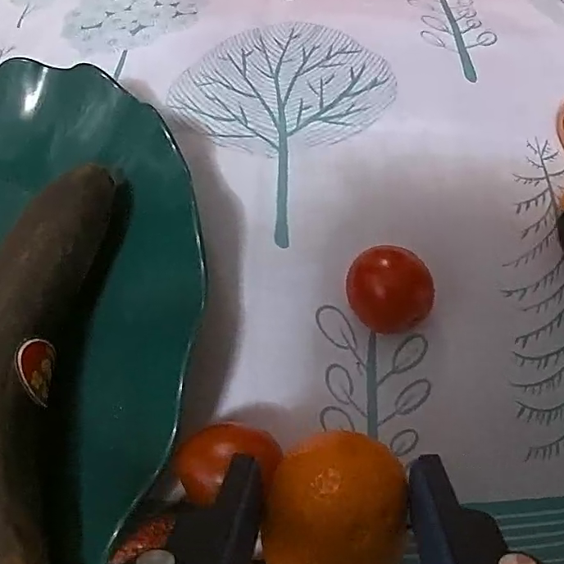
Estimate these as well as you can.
Someone facing the camera is told to glance toward the tomato near x=388, y=285. With 12 o'clock straight ahead, should they glance nearer 9 o'clock or 3 o'clock? Answer in JSON. -> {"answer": "9 o'clock"}
Suppose a fan blew on the tomato near x=388, y=285 from the side that faces the centre of the picture. Which way would it get pushed, right or left? Answer in JSON. -> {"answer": "right"}
